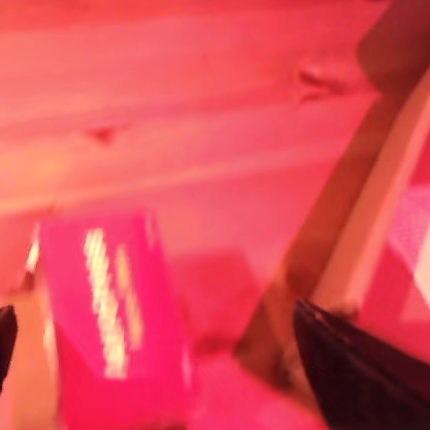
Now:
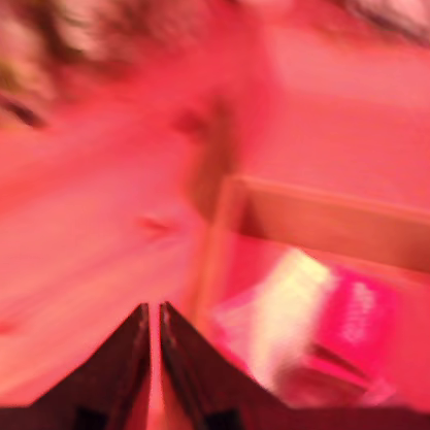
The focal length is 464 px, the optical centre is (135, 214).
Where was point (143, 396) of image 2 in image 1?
on the gripper
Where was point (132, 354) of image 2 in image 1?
on the gripper
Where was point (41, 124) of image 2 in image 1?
out of view
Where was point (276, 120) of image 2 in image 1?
out of view
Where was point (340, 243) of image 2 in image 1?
out of view
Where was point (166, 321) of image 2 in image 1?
on the gripper
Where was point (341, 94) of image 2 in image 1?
out of view
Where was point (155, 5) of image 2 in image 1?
out of view
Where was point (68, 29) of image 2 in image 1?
out of view
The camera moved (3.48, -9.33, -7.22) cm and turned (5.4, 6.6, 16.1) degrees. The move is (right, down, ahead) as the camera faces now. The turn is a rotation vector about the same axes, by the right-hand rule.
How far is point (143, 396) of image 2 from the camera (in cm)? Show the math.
Match in image 1: it moves with the camera, so can't triangulate
Estimated depth ≈ 10.4 cm
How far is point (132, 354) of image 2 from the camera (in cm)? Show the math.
Match in image 1: it moves with the camera, so can't triangulate
Estimated depth ≈ 9.6 cm
